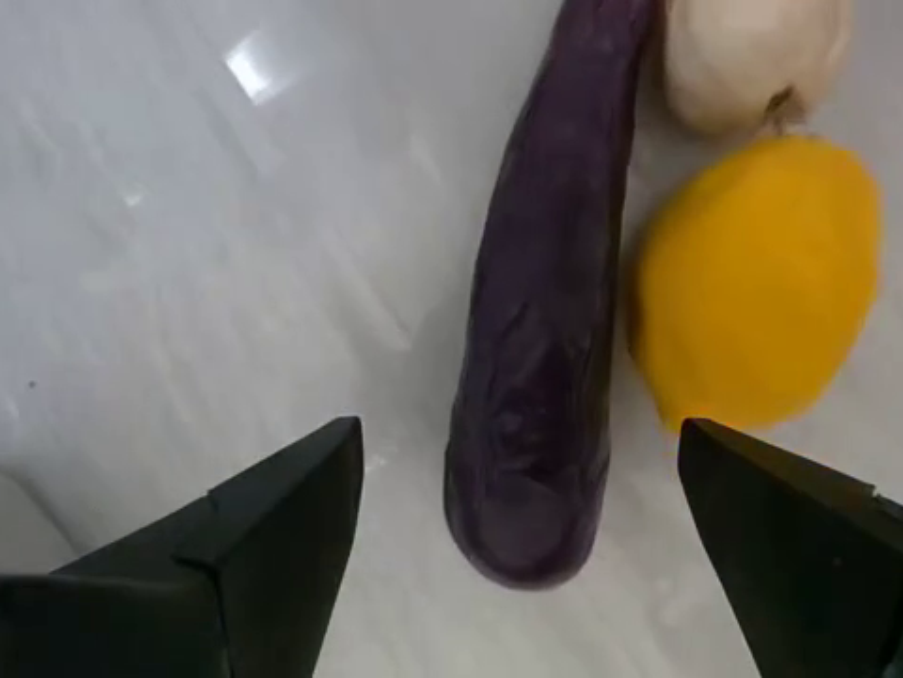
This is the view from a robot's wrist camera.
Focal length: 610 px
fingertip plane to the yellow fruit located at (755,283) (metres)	0.024
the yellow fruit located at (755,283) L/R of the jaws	right
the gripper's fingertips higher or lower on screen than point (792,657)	higher
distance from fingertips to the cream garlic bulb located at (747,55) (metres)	0.094
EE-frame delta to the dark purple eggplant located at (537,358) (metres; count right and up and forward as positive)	+0.003, +0.007, +0.028
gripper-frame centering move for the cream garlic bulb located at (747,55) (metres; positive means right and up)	+0.047, +0.069
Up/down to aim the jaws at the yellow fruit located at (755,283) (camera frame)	up
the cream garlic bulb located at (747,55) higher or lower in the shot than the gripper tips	higher
